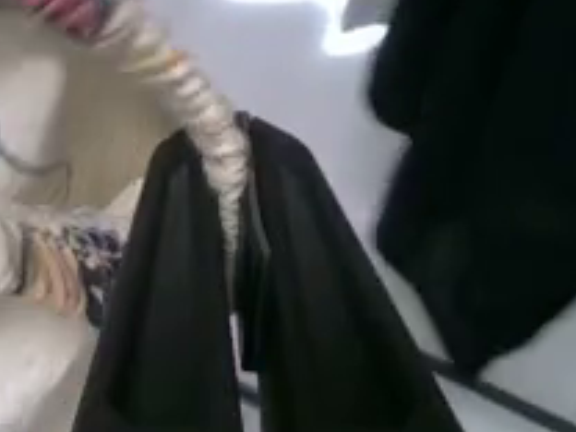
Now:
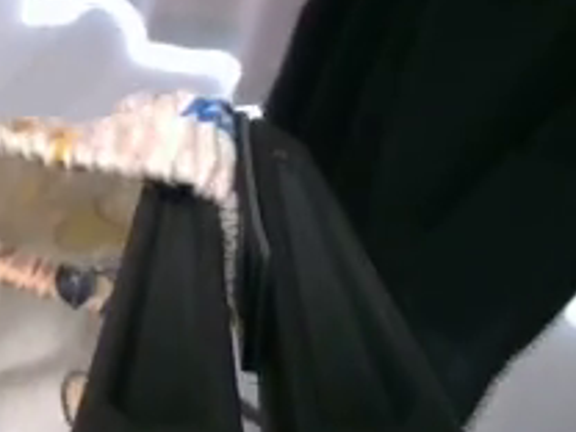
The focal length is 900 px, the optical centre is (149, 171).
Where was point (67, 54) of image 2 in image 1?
[161, 0]
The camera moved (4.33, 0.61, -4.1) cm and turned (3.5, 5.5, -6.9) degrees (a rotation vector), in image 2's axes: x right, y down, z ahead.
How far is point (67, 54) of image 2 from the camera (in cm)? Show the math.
Match in image 1: (161, 0)
Lens distortion: small
Without the rotation = (161, 0) rotated by (-3.5, -5.5, 6.9) degrees = (92, 53)
Shift in x = 92 - 67 = 25 px
Pixels from centre = 92 - 149 = -57 px
Depth = (focal length * move right - pixels from centre * move ahead) / shift = (900 * 4.33 - (-57) * (-4.1)) / 25 = (3897 - 233.7) / 25 = 3663.3 / 25 = 146.5 cm
